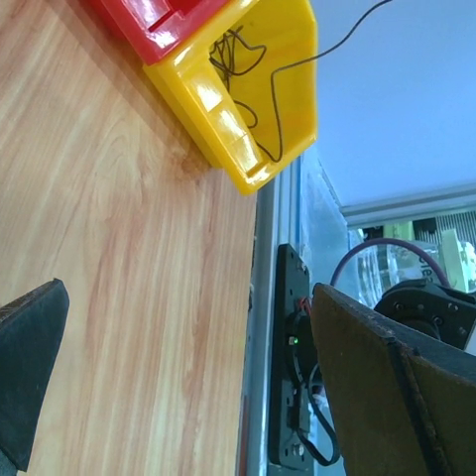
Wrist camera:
Q1. Would you need to slide right to line up with the yellow bin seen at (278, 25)?
[A] Yes [B] No
A1. A

Q2. Would a 0.2 m advance of the TCP along its approach vector fall short of the yellow bin?
[A] No [B] Yes
A2. B

